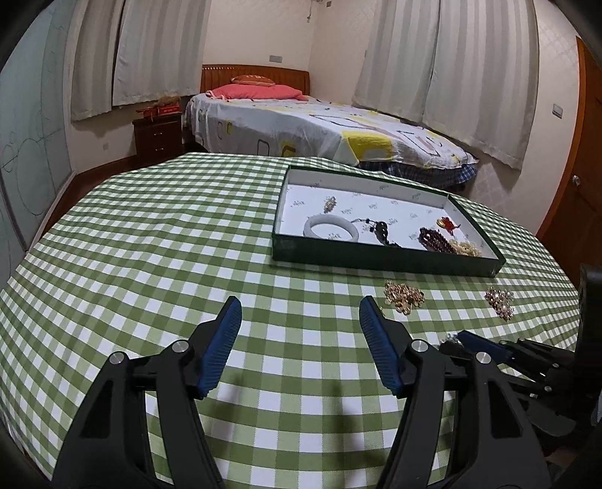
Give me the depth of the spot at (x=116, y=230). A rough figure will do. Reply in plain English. From the lens, the spot at (x=116, y=230) is about 25cm away.
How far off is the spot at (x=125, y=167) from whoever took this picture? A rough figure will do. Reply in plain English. Seen from the camera, the spot at (x=125, y=167) lies at a depth of 165cm.
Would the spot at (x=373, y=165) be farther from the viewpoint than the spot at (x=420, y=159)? No.
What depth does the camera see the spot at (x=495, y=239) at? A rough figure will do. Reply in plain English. The spot at (x=495, y=239) lies at roughly 36cm from the camera.
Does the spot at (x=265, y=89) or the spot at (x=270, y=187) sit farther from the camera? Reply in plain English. Ranking the spot at (x=265, y=89) and the spot at (x=270, y=187) by depth, the farther comes out as the spot at (x=265, y=89).
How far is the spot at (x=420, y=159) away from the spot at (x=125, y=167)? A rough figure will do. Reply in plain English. Measured point to point, the spot at (x=420, y=159) and the spot at (x=125, y=167) are 235cm apart.
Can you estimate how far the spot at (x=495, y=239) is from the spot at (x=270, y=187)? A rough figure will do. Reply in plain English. The actual distance between the spot at (x=270, y=187) and the spot at (x=495, y=239) is close to 47cm.
